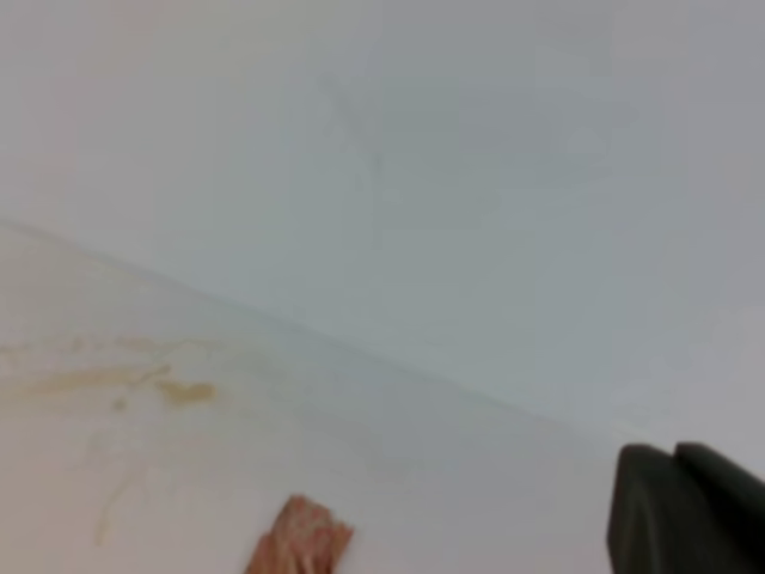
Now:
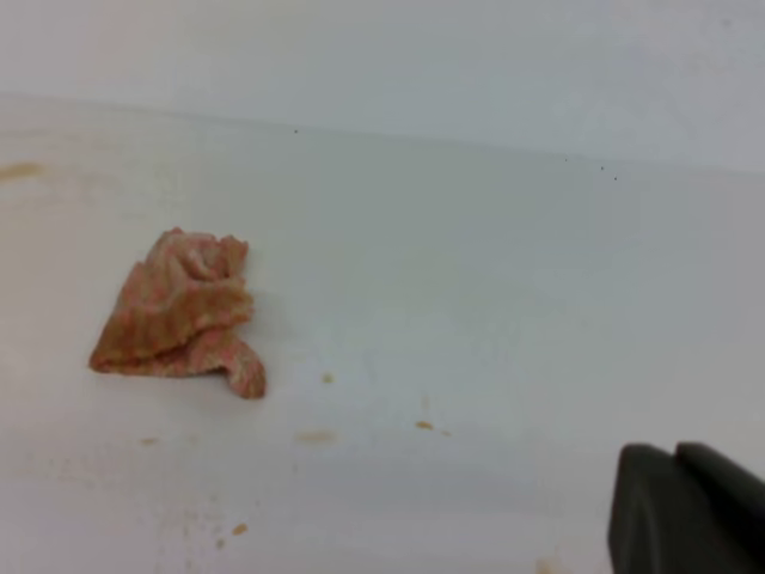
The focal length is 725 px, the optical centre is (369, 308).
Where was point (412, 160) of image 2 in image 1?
[505, 437]
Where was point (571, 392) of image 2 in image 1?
out of view
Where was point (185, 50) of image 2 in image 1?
[337, 299]
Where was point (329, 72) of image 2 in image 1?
[451, 343]
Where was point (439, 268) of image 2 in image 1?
out of view
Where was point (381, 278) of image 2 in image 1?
out of view
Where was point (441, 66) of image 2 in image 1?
[548, 363]
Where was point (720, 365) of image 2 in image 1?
out of view
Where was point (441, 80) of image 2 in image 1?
[546, 373]
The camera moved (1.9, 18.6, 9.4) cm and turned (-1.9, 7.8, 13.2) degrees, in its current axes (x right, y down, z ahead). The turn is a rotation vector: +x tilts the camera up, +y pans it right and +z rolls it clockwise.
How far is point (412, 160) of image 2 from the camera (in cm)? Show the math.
Same point in image 1: (505, 437)
Lens distortion: small
Without the rotation = (505, 437) rotated by (1.9, -7.8, -13.2) degrees = (428, 388)
Parallax in y = 388 − 160 = 228 px
Pixels from centre = 388 − 308 = 80 px
Depth = (focal length × move down − pixels from centre × move ahead) ÷ parallax = (725 × 18.6 − 80 × 9.4) ÷ 228 = (13485 − 752) ÷ 228 = 12733 ÷ 228 = 55.8 cm
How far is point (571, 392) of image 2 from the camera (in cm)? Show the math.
Same point in image 1: out of view, so can't triangulate
Estimated depth ≈ 36.5 cm
